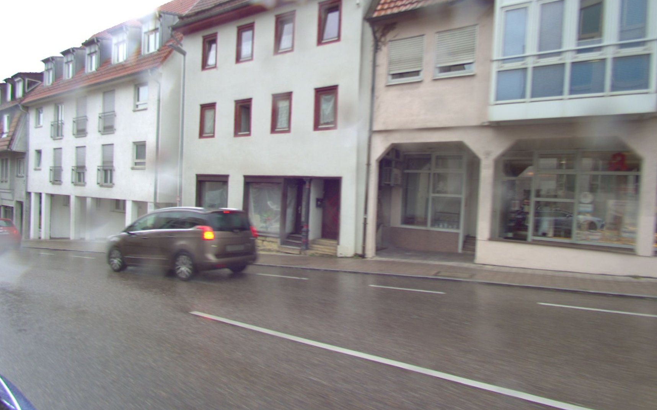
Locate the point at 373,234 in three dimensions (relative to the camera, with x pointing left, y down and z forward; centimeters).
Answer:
(-135, 87, 1160)

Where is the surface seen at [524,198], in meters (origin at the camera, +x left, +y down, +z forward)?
(-7.72, -0.26, 15.37)

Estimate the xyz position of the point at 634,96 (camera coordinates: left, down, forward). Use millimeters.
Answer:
(-6141, -2120, 7935)

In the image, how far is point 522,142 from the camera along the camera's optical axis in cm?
1025

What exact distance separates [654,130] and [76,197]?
25.7 meters

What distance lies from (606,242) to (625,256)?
6.96 ft

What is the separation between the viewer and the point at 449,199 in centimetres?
1310

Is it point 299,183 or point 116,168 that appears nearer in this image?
point 299,183

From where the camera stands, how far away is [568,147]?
10.9m

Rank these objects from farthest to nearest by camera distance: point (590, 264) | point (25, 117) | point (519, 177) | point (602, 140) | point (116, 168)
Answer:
1. point (25, 117)
2. point (116, 168)
3. point (519, 177)
4. point (602, 140)
5. point (590, 264)

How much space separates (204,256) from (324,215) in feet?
20.6

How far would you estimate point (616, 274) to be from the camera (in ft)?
28.4

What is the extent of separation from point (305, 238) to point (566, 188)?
7.83m

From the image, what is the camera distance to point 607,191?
14.3 metres

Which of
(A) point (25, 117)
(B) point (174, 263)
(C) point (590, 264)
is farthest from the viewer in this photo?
(A) point (25, 117)

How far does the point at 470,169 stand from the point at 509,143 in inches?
122

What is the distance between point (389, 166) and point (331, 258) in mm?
3931

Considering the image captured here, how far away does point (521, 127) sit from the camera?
31.5 ft

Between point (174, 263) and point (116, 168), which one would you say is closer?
point (174, 263)

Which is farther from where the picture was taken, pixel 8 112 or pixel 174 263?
pixel 8 112

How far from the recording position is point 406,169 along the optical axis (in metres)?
13.5

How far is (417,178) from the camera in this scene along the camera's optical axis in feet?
44.7

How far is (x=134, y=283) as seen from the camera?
1843cm
